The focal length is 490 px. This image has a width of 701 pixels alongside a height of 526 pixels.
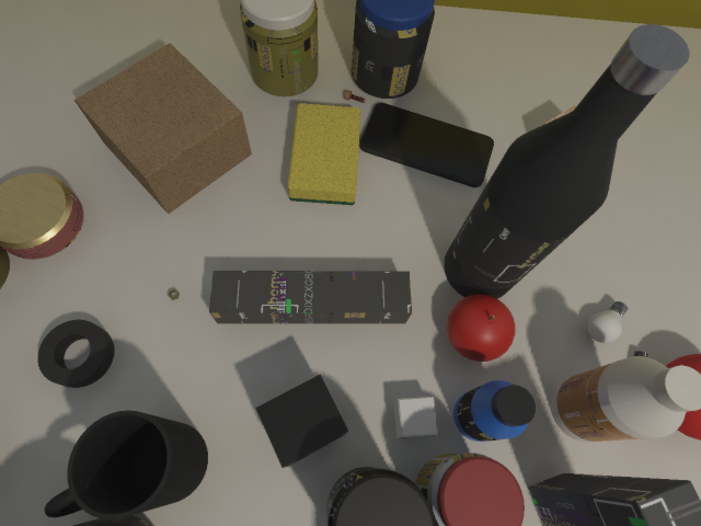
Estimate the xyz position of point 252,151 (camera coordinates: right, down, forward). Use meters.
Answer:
(-0.112, -0.127, 0.560)

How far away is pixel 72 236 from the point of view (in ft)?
1.64

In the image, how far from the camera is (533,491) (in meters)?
0.43

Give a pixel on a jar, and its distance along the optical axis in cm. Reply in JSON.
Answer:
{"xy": [471, 491], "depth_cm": 34.6}

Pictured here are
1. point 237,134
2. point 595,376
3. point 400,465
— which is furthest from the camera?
point 237,134

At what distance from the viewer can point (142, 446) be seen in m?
0.43

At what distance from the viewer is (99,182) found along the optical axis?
0.54m

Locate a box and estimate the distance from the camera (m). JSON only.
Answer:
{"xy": [310, 297], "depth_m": 0.457}

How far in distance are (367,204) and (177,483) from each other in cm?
32.6

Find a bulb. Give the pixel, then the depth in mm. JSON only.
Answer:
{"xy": [607, 323], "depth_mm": 473}

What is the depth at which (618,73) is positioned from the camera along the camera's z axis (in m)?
0.25

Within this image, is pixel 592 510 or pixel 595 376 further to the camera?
pixel 595 376

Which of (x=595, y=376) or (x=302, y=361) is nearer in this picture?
(x=595, y=376)

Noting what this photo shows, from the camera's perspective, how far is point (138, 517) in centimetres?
41.2

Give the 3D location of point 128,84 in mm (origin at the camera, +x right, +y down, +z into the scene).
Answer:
(-224, -180, 495)

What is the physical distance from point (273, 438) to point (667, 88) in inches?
25.19

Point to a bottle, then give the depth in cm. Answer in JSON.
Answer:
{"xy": [625, 400], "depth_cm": 36.3}

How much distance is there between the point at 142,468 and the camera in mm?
428

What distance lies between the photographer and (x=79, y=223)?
1.655 ft

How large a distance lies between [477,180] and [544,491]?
31.9cm

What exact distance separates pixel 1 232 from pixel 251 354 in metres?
0.27
